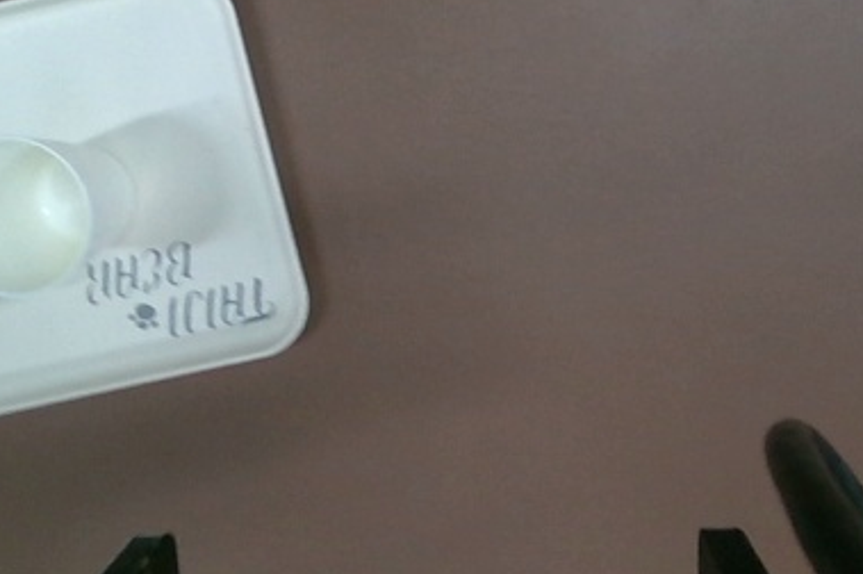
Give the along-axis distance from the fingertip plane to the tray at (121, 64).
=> about 33.3 centimetres
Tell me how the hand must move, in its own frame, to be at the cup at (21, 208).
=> 23.2 centimetres left, 3.3 centimetres up, 30.0 centimetres forward
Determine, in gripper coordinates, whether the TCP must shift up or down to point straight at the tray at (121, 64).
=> up
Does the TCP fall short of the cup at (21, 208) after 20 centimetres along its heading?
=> yep
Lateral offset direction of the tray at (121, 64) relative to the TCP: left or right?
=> left
